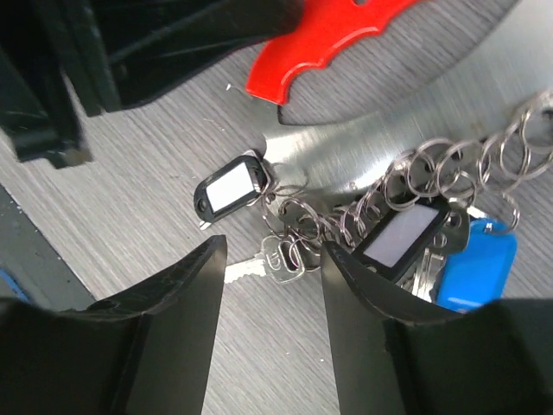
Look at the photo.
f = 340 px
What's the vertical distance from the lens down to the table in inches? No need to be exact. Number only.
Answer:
6
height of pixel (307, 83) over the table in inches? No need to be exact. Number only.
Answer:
0
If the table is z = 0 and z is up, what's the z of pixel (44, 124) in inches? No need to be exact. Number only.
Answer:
4
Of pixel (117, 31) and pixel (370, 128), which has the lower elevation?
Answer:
pixel (370, 128)
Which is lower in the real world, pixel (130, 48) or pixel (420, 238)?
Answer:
pixel (420, 238)
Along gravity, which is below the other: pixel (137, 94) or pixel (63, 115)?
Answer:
pixel (137, 94)
